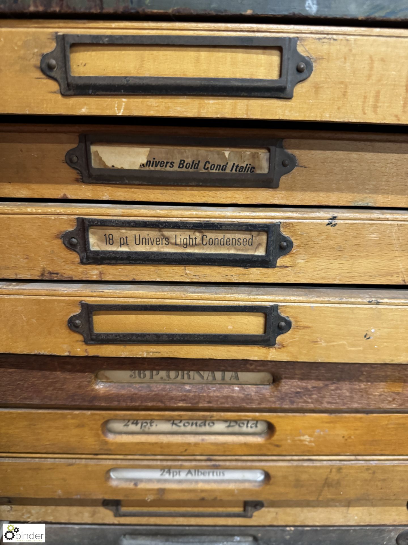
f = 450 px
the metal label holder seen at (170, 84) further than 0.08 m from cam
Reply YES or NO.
YES

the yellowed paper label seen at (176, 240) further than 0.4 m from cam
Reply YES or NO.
NO

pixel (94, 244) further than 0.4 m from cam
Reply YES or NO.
NO

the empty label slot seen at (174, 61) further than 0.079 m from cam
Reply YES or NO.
YES

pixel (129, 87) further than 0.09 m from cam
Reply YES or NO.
YES

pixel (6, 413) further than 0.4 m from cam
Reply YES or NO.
NO

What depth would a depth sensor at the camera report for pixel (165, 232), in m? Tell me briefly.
Estimated at 0.216 m.

